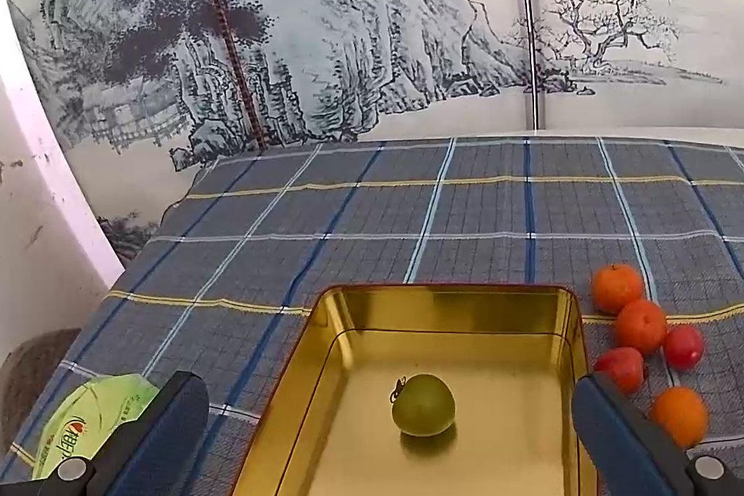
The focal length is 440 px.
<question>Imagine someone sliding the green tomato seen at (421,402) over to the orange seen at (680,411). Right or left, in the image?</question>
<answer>Right.</answer>
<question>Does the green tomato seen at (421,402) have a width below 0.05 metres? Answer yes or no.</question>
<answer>Yes.</answer>
